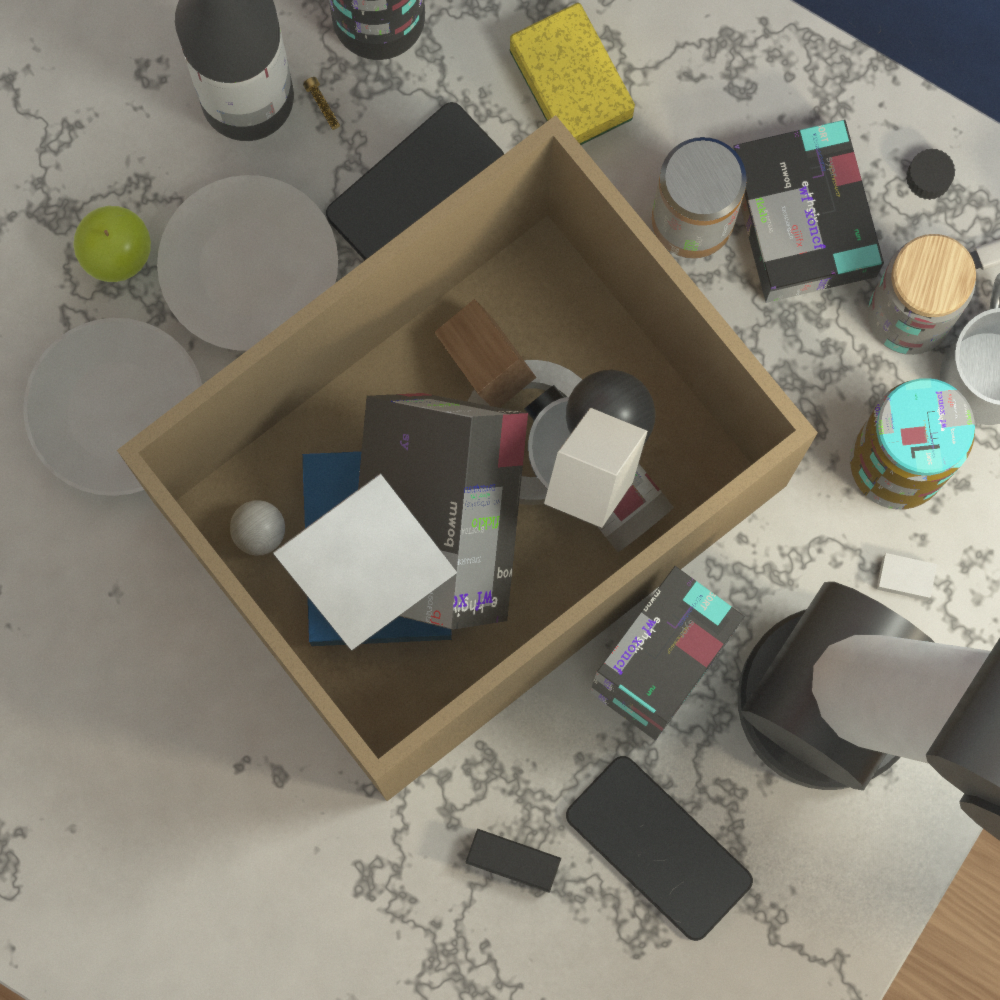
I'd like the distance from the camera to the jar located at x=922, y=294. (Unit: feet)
roughly 7.0 feet
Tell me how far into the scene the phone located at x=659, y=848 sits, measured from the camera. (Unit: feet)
roughly 7.2 feet
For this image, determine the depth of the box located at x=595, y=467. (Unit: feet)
roughly 6.6 feet
